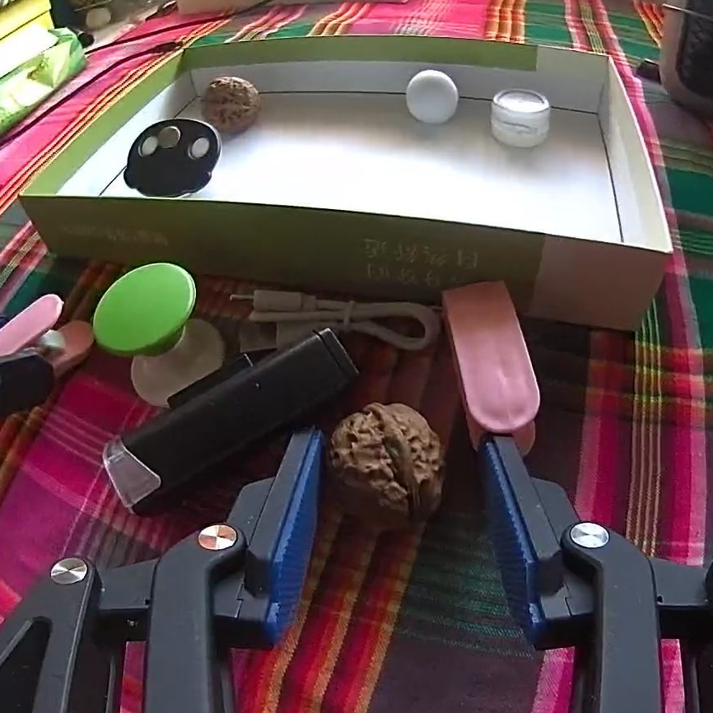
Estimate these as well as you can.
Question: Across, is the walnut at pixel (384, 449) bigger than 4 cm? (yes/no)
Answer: no

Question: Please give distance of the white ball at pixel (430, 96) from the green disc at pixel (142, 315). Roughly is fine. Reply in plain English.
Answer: It's about 16 cm.

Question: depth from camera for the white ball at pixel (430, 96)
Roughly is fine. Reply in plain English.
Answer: I'd say 22 cm.

